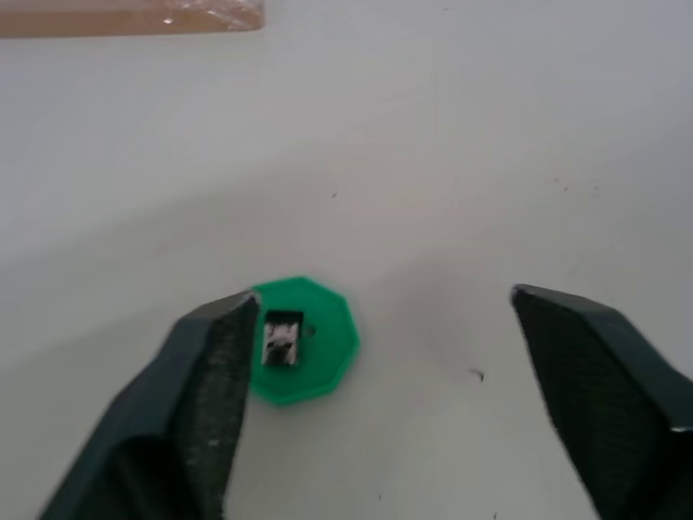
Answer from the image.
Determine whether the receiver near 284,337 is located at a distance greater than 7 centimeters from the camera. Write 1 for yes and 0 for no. 1
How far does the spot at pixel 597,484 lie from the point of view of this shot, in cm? 7.0 centimeters.
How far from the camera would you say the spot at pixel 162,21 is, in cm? 26.6 centimeters.
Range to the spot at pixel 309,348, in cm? 14.8 centimeters.
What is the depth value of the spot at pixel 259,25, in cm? 27.1 centimeters.
